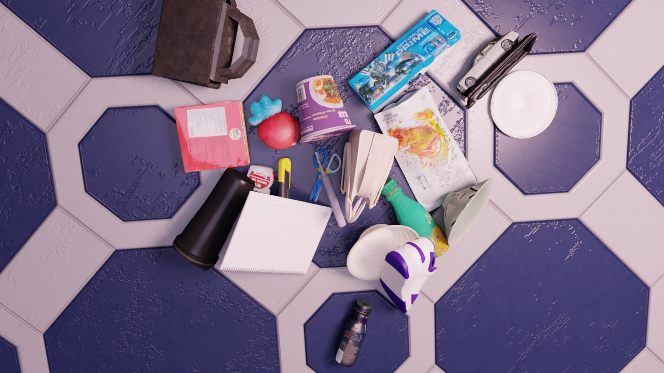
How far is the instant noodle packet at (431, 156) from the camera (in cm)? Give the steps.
Edge pixels: (388, 105), (441, 203)
Real size ≈ 25.5 cm
Apparent size = √((441 - 388)² + (203 - 105)²) = 111 px
Focal length ≈ 480 px
Distance = focal length · real size / apparent size = 480 · 25.5 / 111 = 110.3 cm
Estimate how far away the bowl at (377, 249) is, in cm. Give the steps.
Edge pixels: (403, 225), (353, 276)
Real size ≈ 16.2 cm
Apparent size = √((403 - 353)² + (276 - 225)²) = 71 px
Distance = focal length · real size / apparent size = 480 · 16.2 / 71 = 109.5 cm
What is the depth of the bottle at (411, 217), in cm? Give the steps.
Edge pixels: (383, 188), (447, 249)
Real size ≈ 20.4 cm
Apparent size = √((447 - 383)² + (249 - 188)²) = 88 px
Distance = focal length · real size / apparent size = 480 · 20.4 / 88 = 111.3 cm
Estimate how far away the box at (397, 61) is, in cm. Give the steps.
Edge pixels: (360, 97), (450, 22)
Real size ≈ 25.9 cm
Apparent size = √((450 - 360)² + (97 - 22)²) = 117 px
Distance = focal length · real size / apparent size = 480 · 25.9 / 117 = 106.3 cm
